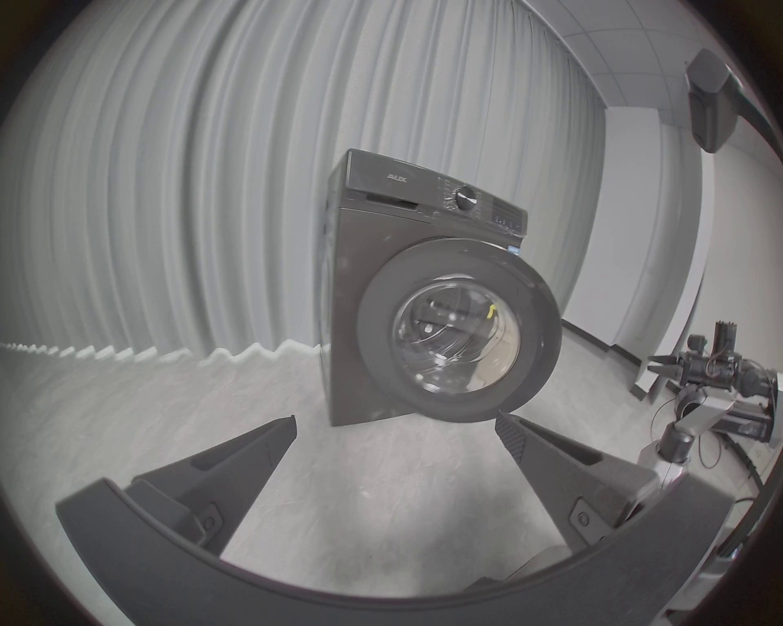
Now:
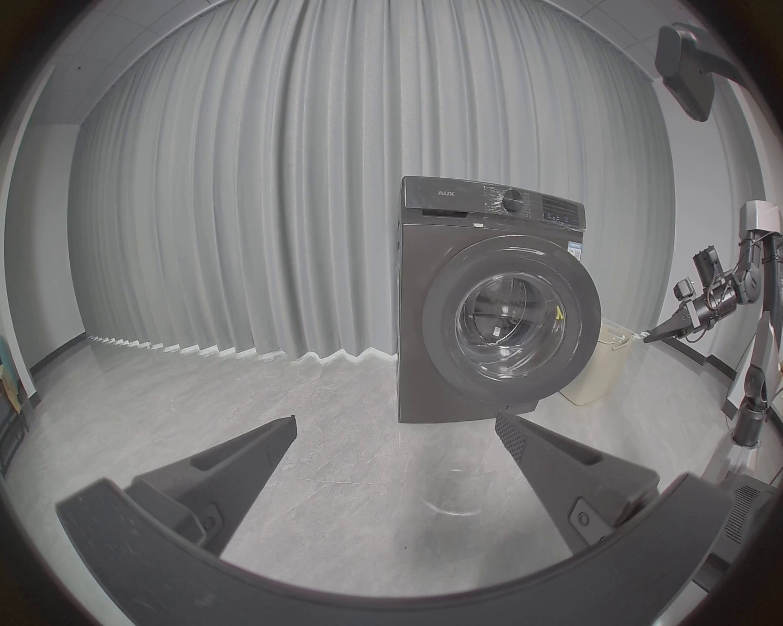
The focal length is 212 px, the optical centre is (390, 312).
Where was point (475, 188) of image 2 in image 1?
[429, 178]
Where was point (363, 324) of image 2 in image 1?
[280, 315]
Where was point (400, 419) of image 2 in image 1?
[332, 423]
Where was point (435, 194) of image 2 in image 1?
[385, 177]
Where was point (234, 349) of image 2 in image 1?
[131, 349]
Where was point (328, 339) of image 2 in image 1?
[240, 332]
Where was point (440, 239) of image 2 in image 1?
[384, 230]
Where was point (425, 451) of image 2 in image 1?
[364, 453]
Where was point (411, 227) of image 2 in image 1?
[352, 212]
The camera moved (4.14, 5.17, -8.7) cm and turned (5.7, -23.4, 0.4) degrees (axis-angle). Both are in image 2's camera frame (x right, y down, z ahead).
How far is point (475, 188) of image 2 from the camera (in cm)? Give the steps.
Same point in image 1: (429, 178)
Lens distortion: too large to triangulate
Estimated depth ≈ 47.7 cm
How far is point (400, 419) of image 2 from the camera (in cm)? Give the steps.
Same point in image 1: (332, 423)
Lens distortion: too large to triangulate
Estimated depth ≈ 74.8 cm
